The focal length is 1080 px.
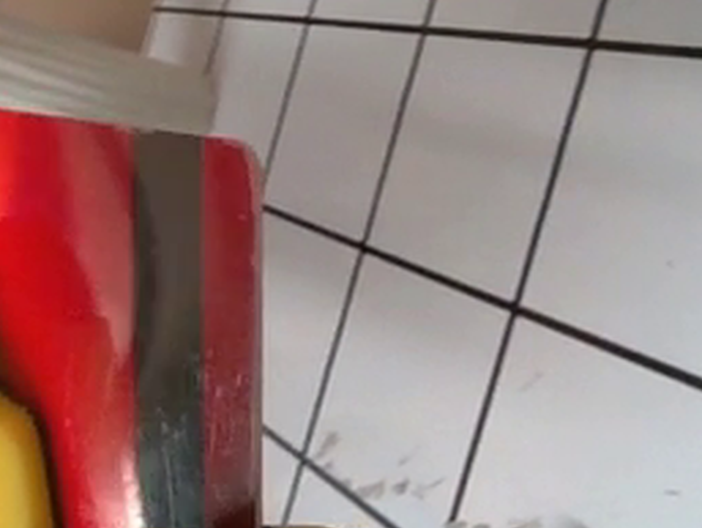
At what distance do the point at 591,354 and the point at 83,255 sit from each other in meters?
0.295

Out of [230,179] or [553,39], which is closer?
[230,179]

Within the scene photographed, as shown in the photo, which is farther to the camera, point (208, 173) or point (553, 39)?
point (553, 39)

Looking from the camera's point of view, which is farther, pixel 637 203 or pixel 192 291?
pixel 637 203

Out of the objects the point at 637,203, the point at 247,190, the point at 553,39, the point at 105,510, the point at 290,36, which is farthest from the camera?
the point at 290,36

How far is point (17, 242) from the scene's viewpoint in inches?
4.53

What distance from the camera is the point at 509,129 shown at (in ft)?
1.408

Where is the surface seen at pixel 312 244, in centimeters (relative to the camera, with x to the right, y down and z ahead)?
(-2.0, -1.0, 52.3)

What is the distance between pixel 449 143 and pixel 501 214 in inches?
1.86

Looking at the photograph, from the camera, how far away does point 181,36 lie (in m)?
0.688

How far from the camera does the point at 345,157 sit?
515 millimetres

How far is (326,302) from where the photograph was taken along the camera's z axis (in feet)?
1.664

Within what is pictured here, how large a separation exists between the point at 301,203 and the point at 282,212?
17 millimetres

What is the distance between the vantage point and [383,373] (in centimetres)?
46.6

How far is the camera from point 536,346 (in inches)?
15.73

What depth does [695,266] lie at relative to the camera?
35.3cm

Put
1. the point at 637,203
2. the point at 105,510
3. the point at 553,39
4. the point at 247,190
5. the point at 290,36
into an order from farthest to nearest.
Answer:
the point at 290,36 → the point at 553,39 → the point at 637,203 → the point at 105,510 → the point at 247,190

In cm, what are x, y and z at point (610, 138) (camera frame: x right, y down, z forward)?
(8.9, -4.4, 38.7)

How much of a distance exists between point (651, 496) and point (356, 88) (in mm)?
242

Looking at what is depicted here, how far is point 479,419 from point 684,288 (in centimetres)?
9.7

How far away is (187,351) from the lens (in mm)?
92

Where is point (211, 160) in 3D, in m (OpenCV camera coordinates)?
(-0.011, -0.008, 0.087)
